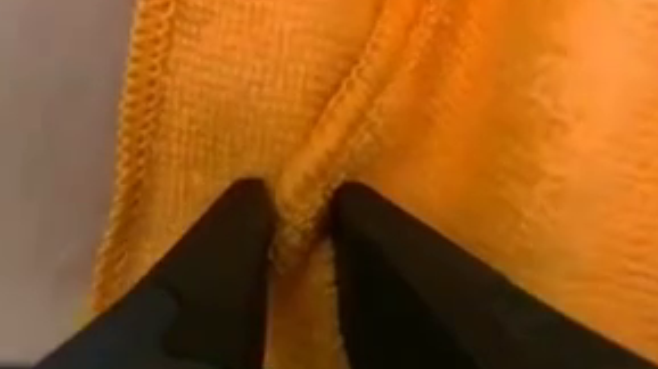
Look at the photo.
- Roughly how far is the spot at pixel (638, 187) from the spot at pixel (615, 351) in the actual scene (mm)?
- Roughly 52mm.
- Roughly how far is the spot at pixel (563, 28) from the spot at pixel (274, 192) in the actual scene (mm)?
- Roughly 47mm.
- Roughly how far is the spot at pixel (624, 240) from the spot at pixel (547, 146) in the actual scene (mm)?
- Roughly 18mm.
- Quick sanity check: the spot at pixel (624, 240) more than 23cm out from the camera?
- No
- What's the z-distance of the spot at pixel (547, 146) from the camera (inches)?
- Around 4.3in.
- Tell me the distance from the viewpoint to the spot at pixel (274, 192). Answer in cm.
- Looks like 10.7cm.
